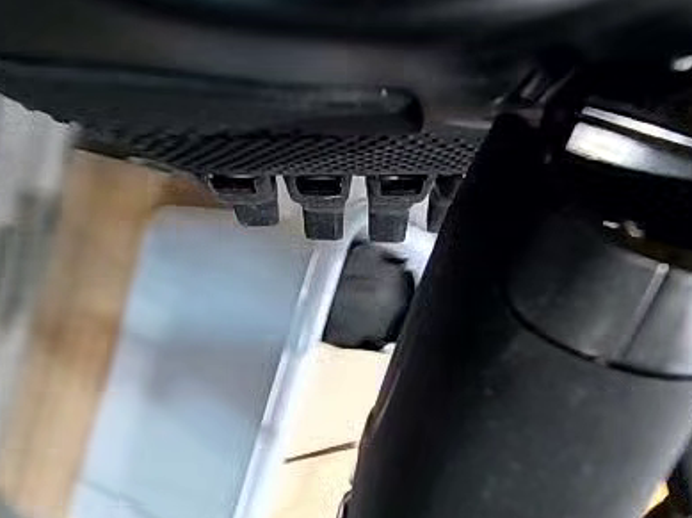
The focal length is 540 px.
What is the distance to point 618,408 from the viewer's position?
0.060 metres

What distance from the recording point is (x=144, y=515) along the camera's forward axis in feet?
2.459

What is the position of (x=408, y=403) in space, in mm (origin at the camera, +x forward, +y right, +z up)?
(71, 8, -19)

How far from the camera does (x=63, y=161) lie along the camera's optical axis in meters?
0.788

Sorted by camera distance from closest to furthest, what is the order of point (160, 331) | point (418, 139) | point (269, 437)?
point (418, 139), point (269, 437), point (160, 331)

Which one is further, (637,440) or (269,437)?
(269,437)

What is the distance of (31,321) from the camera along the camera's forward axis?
2.674 ft

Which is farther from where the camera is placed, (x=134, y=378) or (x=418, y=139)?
(x=134, y=378)

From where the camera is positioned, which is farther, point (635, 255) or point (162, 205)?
point (162, 205)

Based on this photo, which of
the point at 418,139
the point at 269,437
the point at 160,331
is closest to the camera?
the point at 418,139

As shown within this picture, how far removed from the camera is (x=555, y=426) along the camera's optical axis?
0.062 meters

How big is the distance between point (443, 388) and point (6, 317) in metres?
0.875

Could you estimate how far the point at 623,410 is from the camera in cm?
6.0

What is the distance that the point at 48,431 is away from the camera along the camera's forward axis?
88.5 centimetres

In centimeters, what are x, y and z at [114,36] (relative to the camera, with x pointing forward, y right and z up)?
(5.5, -2.3, 2.2)

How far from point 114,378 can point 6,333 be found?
158mm

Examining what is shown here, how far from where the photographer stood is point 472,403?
0.064 meters

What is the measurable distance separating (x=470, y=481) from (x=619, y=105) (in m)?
0.048

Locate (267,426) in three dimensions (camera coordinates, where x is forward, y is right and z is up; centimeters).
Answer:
(61.5, -8.8, -19.0)

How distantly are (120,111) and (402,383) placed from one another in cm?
4.9

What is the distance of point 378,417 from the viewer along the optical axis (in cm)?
8.0

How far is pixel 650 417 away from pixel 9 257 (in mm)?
864
